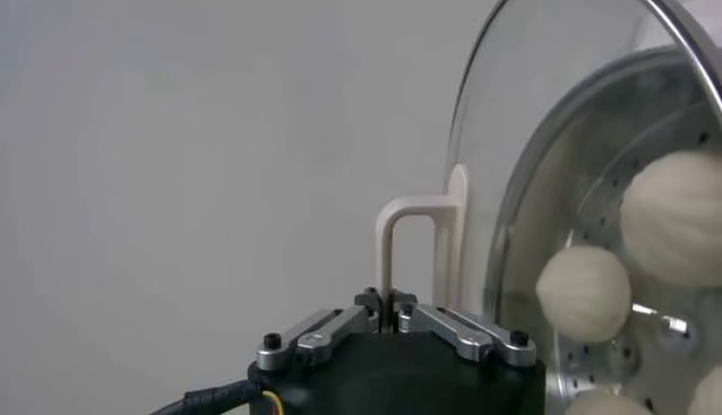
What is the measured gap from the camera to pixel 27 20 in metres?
0.573

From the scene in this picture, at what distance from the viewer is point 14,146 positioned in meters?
0.597

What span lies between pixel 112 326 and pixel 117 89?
38.0cm

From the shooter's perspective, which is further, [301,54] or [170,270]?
[170,270]

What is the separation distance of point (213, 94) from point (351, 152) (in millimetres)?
229

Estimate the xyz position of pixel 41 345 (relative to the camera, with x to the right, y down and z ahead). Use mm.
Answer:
(-540, 233, 621)

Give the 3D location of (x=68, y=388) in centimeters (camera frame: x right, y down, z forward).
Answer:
(-49.7, 30.7, 62.4)

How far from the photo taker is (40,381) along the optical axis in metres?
0.627

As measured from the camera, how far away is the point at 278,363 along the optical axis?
14.8 centimetres

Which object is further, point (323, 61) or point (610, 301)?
point (323, 61)

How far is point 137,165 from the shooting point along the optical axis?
1.916 ft

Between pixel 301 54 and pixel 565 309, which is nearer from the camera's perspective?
pixel 565 309

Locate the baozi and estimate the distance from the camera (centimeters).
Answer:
[584,293], 28.5 centimeters

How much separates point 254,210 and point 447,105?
0.327 m

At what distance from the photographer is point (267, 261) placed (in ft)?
1.893

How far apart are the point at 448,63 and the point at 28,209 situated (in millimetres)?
704

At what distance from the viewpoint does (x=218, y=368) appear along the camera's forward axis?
0.596 m

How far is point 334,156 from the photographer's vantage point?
549 mm
